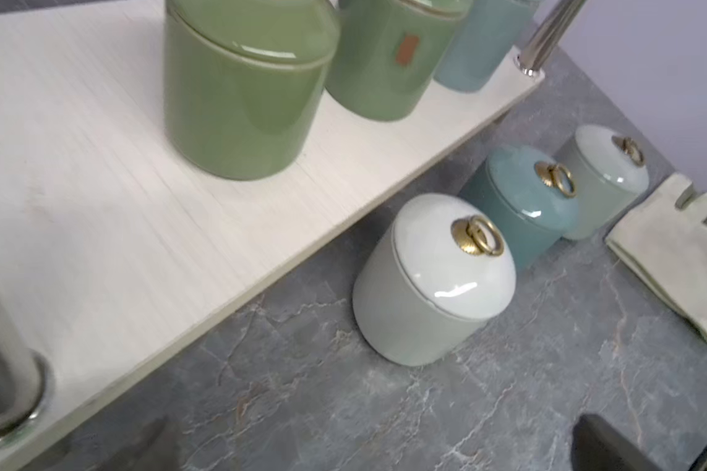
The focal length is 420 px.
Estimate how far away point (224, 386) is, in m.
0.218
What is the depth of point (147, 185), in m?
0.195
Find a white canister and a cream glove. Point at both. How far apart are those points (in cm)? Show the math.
White canister: at (437, 279), depth ≈ 20.4 cm
Cream glove: at (684, 243), depth ≈ 46.2 cm
Offset across the image ≈ 31.8 cm
Depth offset = 46.2 - 20.4 = 25.8 cm
Total distance = √(offset across the image² + depth offset²) = √(31.8² + 25.8²) = 40.9 cm
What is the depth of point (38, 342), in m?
0.145
